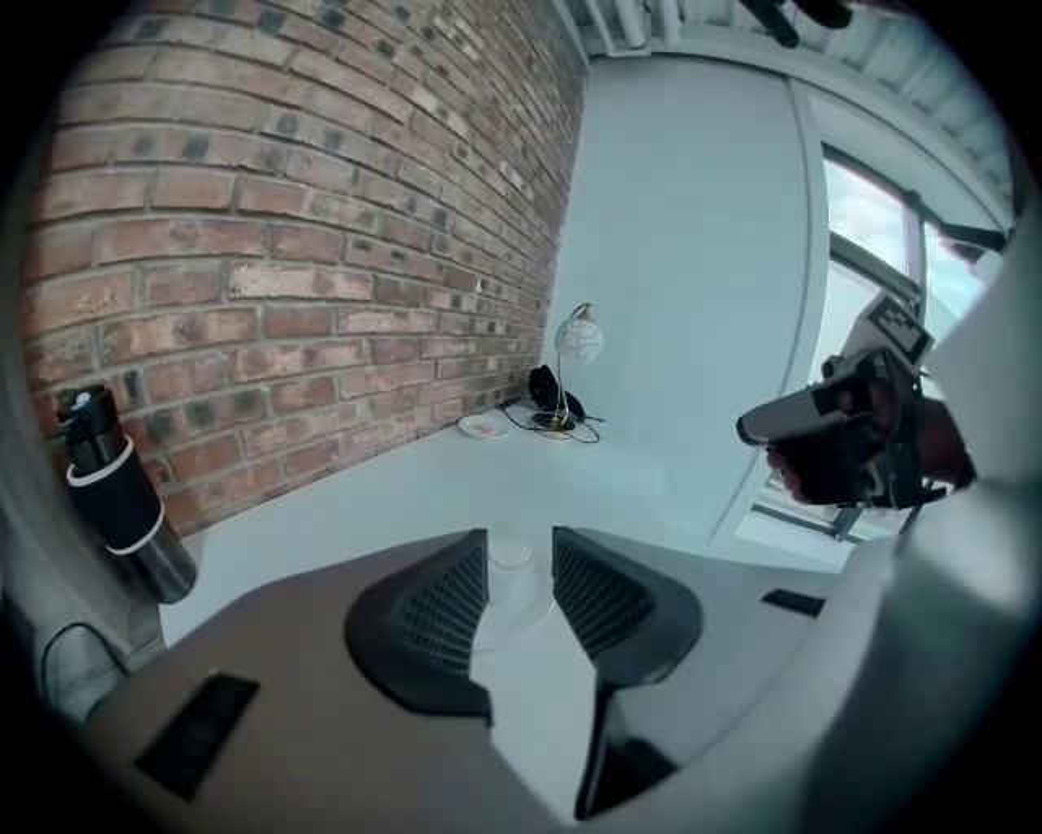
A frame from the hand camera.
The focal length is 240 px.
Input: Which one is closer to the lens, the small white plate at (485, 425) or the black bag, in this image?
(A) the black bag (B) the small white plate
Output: (B)
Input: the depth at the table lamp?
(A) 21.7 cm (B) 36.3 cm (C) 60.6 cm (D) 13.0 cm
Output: (C)
